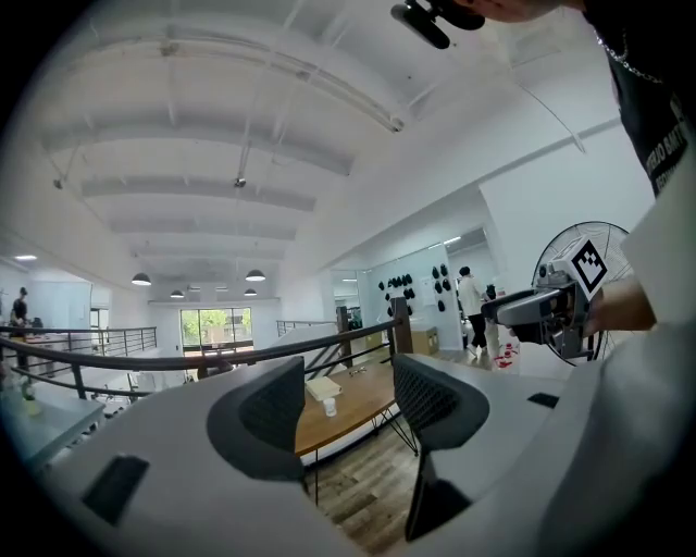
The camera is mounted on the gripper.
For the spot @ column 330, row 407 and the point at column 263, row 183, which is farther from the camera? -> The point at column 263, row 183, by depth.
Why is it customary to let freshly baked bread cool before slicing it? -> Cooling allows the crumb to set, so the bread slices cleanly without becoming gummy.
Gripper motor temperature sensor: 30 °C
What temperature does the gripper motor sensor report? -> The gripper motor sensor reports a temperature of 30 °C.
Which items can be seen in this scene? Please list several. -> Wooden table, railing, pendant lamps, window, people, black-and-white marker.
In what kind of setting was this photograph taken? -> A large white indoor workspace.
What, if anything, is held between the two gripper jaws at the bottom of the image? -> Nothing.
